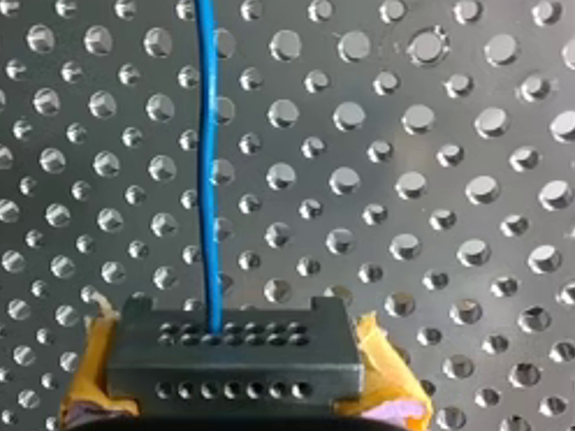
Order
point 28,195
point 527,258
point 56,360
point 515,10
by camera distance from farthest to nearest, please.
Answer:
1. point 56,360
2. point 28,195
3. point 527,258
4. point 515,10

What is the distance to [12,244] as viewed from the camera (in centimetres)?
24.9

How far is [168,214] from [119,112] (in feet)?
0.123

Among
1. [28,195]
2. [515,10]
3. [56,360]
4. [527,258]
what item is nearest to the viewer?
[515,10]

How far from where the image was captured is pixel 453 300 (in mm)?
227

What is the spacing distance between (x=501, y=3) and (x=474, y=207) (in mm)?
58

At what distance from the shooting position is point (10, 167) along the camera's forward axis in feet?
0.784

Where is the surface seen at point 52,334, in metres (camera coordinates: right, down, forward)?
(-0.090, 0.046, 0.260)

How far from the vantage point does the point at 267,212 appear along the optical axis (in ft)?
0.749

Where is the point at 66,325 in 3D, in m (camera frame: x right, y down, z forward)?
(-0.084, 0.042, 0.256)

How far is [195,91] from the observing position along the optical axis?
0.718 ft

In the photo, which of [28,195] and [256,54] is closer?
[256,54]

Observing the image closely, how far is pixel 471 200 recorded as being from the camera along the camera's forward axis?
21.6 centimetres

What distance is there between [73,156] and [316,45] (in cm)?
9.0

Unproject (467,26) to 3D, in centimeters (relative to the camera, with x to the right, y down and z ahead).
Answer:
(4.9, -5.2, 20.1)

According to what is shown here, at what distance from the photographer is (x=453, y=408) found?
0.242 m

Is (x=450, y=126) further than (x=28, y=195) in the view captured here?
No

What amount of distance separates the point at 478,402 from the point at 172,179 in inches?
4.97

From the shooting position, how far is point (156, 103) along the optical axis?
22.2cm

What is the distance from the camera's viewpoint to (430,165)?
0.705 ft

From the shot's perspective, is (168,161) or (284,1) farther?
(168,161)

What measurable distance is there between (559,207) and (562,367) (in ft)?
0.174

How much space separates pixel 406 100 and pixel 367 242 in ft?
0.150
